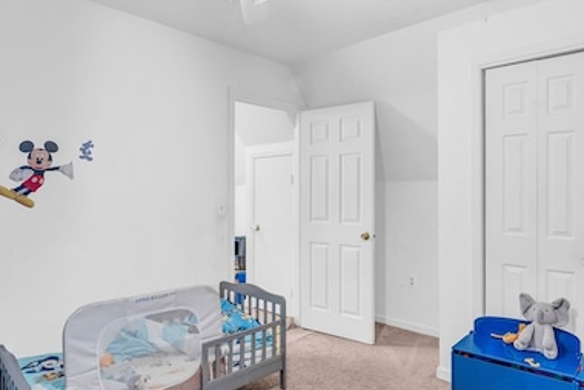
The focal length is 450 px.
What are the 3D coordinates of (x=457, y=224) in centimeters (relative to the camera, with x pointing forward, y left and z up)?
(278, -106, -19)

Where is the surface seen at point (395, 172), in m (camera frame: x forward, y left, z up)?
(3.96, -0.94, 0.20)

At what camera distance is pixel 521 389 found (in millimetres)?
2195

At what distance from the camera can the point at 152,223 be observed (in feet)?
10.2

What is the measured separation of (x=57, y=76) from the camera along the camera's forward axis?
8.84ft

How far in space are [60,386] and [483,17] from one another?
3.01 meters

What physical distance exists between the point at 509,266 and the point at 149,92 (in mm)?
2561

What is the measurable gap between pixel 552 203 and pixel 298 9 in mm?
1912

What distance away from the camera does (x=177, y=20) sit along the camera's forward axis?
3052mm

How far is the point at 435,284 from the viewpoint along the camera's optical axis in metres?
3.75

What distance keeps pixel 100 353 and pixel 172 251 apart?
1122 millimetres

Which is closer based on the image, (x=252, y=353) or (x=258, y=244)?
(x=252, y=353)

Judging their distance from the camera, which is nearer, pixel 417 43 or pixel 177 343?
pixel 177 343

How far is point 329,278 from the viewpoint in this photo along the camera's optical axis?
3.88m

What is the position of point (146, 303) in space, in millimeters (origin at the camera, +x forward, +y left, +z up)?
(2267, 699, -527)

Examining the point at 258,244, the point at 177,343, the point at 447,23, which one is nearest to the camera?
the point at 177,343

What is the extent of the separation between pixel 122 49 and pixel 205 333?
185 cm

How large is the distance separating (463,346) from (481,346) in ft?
0.33

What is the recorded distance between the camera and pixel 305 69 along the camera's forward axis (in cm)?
388

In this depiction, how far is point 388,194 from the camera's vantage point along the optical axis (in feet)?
13.4

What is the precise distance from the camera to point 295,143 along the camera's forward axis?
4138mm

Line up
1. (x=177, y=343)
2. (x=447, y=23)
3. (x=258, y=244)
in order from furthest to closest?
(x=258, y=244), (x=447, y=23), (x=177, y=343)
